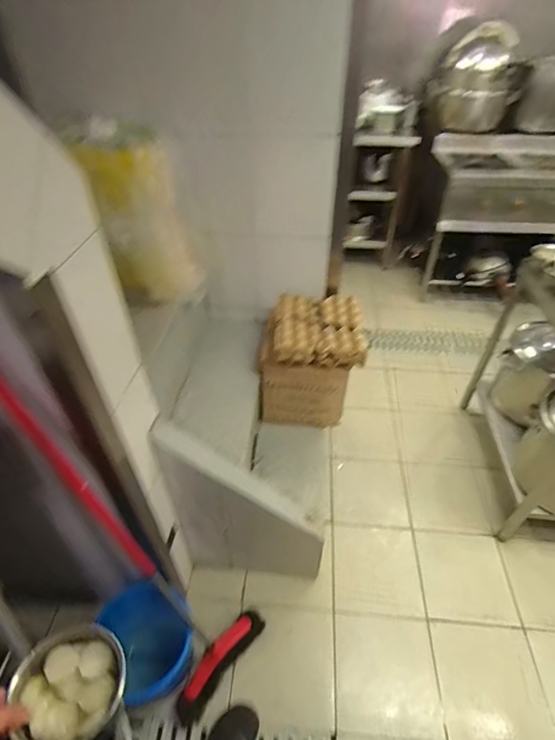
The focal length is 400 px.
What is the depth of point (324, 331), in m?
1.317
